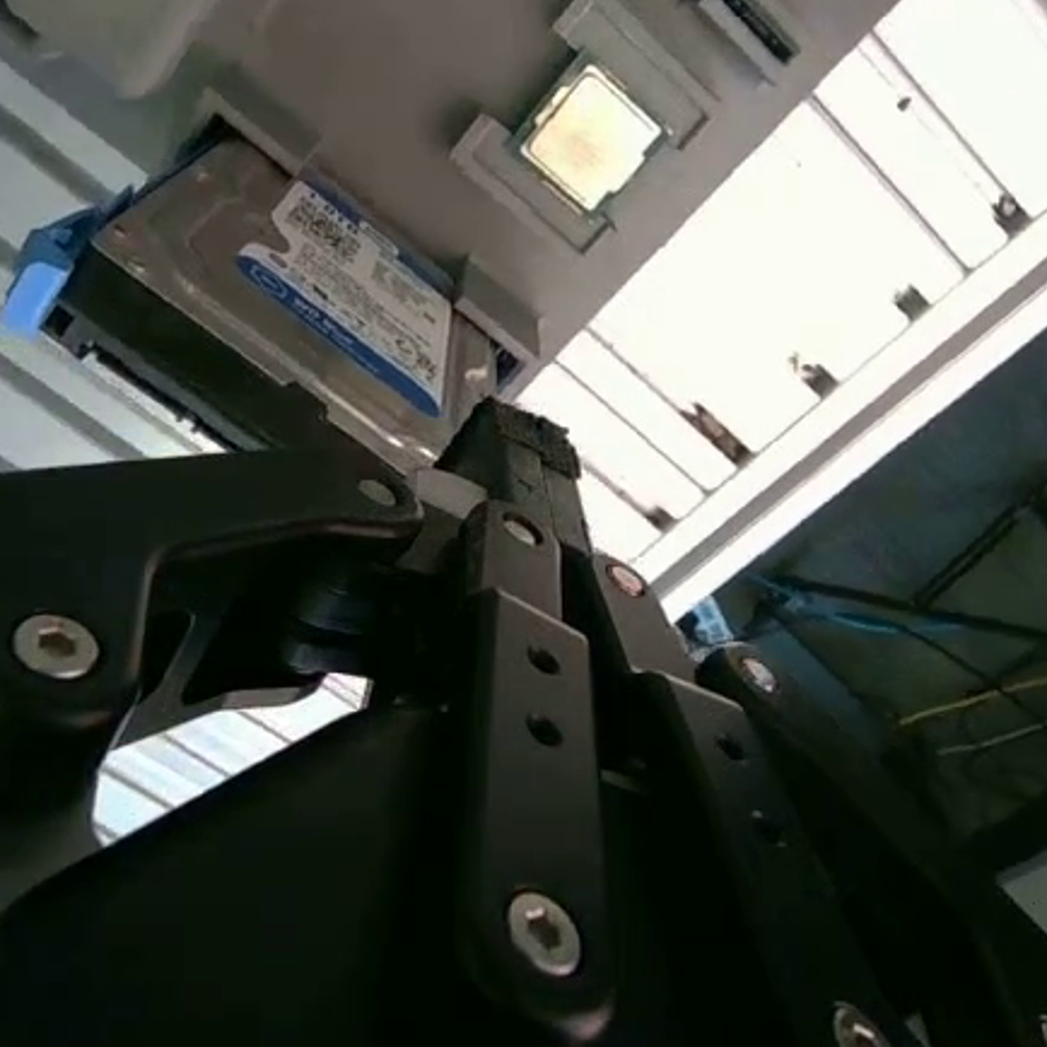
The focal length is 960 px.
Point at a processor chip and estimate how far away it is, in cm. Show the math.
Position in the image: (589, 138)
Endpoints: (548, 179), (629, 99)
Apparent size = sqrt((629 - 548)^2 + (179 - 99)^2) = 114 px
Actual size: about 3.3 cm
Distance = focal length * actual size / apparent size = 960 * 3.3 / 114 = 27.8 cm
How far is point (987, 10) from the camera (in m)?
0.29
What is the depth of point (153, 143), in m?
0.31
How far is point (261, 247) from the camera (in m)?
0.23
